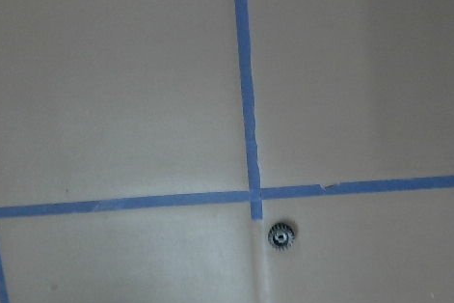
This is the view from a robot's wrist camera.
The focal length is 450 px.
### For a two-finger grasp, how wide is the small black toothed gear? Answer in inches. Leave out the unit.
0.9

